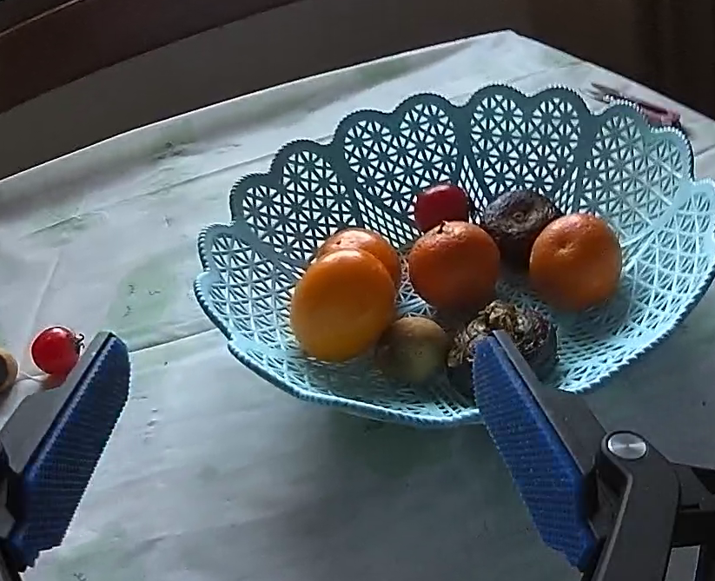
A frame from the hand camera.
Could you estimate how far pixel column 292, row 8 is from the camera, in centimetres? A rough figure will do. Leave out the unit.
69
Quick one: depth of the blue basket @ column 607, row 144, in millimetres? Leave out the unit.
237
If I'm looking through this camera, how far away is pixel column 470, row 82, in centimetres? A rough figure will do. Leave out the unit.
43
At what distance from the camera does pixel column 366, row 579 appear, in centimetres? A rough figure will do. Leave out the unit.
15
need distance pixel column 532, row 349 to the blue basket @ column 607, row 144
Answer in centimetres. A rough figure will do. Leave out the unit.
13
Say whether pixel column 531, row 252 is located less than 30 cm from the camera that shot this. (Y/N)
Y
